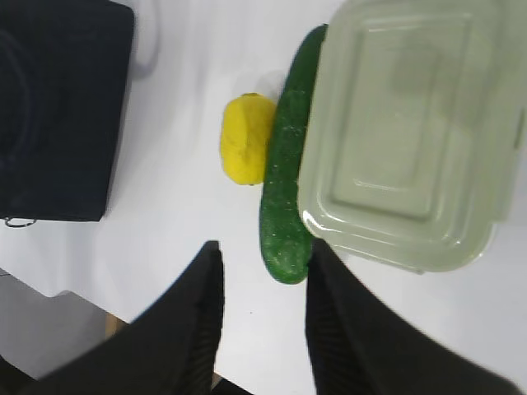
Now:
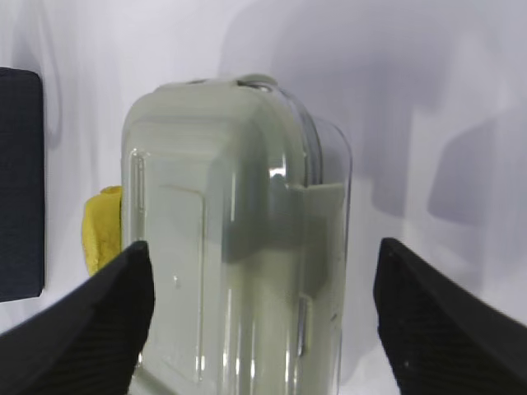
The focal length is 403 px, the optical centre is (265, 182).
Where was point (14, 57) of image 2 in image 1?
out of view
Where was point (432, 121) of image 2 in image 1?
out of view
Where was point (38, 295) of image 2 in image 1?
[98, 219]
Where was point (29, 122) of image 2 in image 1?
[121, 52]
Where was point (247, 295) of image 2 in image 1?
[477, 114]
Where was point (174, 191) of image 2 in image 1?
[402, 52]
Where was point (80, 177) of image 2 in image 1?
[176, 103]
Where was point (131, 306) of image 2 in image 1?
on the gripper
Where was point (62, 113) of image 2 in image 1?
[159, 46]
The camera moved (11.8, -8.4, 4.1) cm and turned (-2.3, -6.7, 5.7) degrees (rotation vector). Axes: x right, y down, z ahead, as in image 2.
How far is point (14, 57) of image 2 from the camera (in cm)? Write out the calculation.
In image 1: out of view, so can't triangulate
Depth by eye ≈ 48.0 cm
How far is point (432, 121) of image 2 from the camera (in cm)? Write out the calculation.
In image 1: out of view, so can't triangulate
Depth by eye ≈ 14.4 cm
